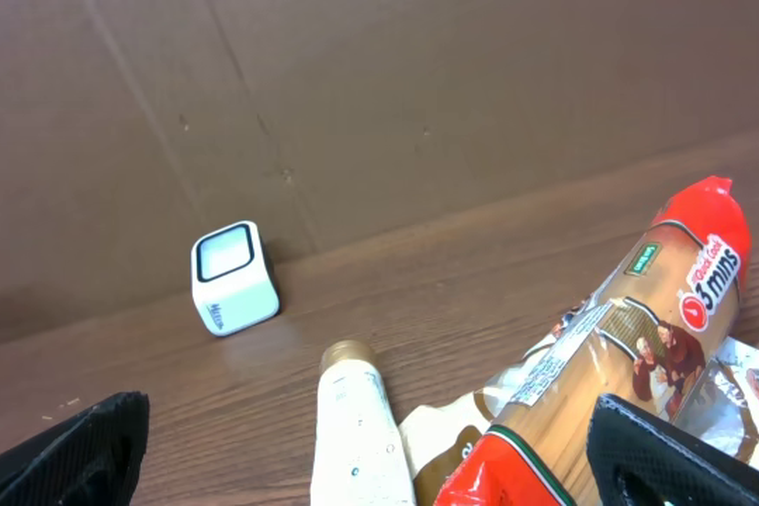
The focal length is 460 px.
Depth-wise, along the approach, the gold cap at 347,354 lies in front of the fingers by 21.3 centimetres.
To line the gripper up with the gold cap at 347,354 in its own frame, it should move 1.5 centimetres to the left and 14.6 centimetres down.
